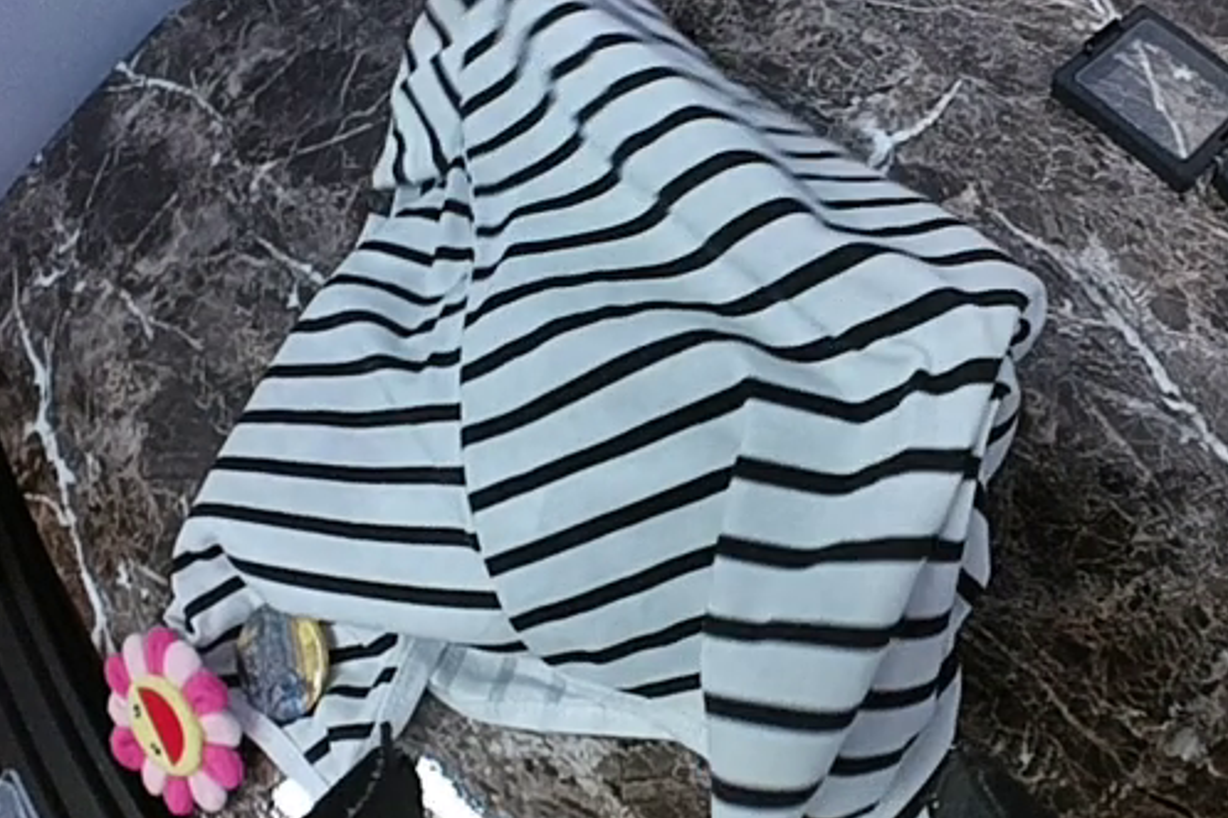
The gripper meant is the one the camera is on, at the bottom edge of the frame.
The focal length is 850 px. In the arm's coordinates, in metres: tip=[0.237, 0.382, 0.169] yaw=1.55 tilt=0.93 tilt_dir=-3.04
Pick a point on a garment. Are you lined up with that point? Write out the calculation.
Garment: pixel (621, 451)
Where the gripper would land, going straight down: (749, 785)
Offset right in the image ≈ -0.032 m
Offset up in the image ≈ 0.083 m
Image right, in the arm's axes = (cos(yaw), sin(yaw)) = (cos(1.55), sin(1.55)) = (0.021, 1.000)
Image up, in the arm's axes = (-sin(yaw), cos(yaw)) = (-1.000, 0.021)
Move = offset right × image right + offset up × image up = -0.032 × (0.021, 1.000) + 0.083 × (-1.000, 0.021) = (-0.084, -0.030) m
New position = tip + move = (0.237, 0.382) + (-0.084, -0.030) = (0.153, 0.352) m
Distance to move = √((-0.084)² + (-0.030)²) = 0.089 m
Lined up (within 0.02 m)? 0.089 ≥ 0.02, so no
